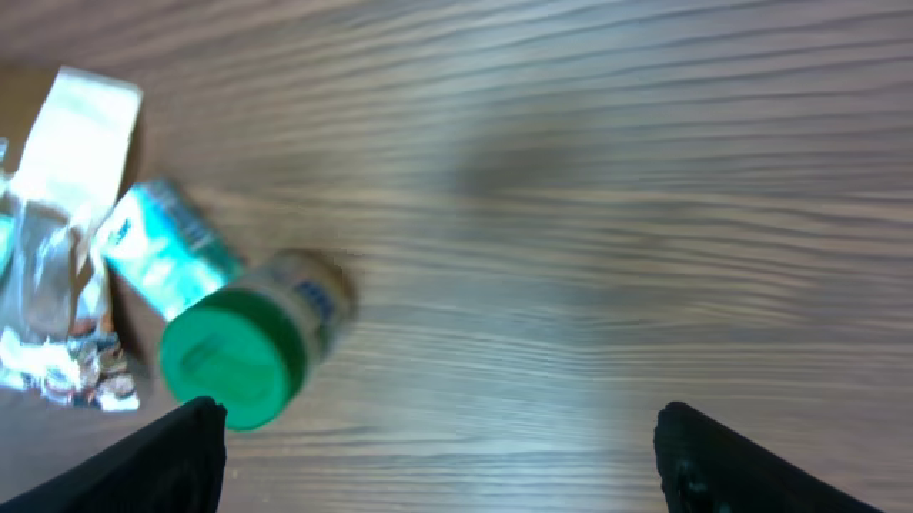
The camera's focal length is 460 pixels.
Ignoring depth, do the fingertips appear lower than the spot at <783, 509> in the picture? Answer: no
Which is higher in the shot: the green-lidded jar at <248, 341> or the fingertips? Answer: the green-lidded jar at <248, 341>
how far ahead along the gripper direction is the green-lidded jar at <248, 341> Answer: 9.8 cm
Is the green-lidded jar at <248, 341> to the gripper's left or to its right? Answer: left
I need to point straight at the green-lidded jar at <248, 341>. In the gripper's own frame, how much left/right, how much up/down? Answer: left 9.1 cm, then down 4.9 cm
